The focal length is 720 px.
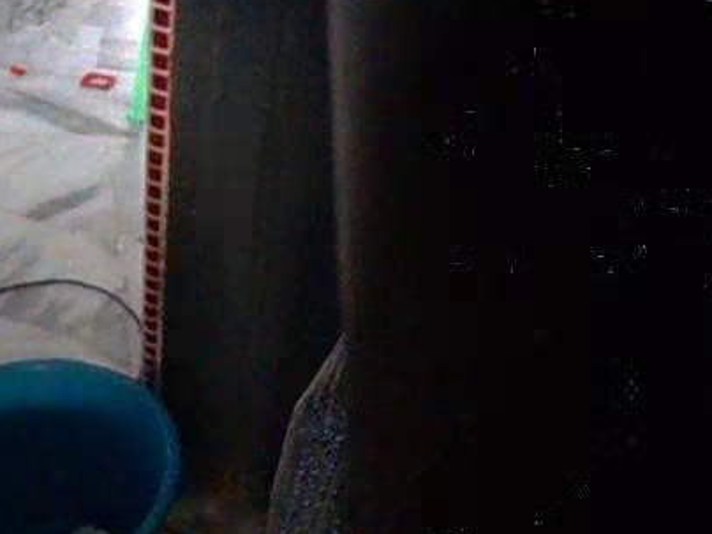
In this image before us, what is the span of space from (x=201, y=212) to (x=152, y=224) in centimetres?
5.5

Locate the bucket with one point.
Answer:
[9,490]

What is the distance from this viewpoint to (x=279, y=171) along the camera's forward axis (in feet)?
2.115

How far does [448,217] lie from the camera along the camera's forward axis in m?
0.073

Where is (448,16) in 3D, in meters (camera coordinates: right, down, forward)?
(0.009, -0.025, 0.070)

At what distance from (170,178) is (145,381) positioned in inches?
11.24

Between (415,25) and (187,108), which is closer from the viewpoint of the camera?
(415,25)

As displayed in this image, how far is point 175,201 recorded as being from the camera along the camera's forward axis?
0.690 meters

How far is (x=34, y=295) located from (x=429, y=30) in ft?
4.105

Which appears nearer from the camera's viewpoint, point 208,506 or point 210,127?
point 210,127

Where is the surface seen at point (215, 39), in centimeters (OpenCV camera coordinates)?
(-11.4, -18.6, 58.6)

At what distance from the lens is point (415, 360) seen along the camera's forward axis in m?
0.076

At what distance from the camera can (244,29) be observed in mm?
578

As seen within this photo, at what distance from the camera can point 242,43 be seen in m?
0.586

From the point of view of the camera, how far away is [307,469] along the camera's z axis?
7.9 cm

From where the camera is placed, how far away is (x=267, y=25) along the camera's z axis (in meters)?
0.570

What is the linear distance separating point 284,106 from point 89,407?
41.7 cm

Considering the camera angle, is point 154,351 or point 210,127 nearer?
point 210,127
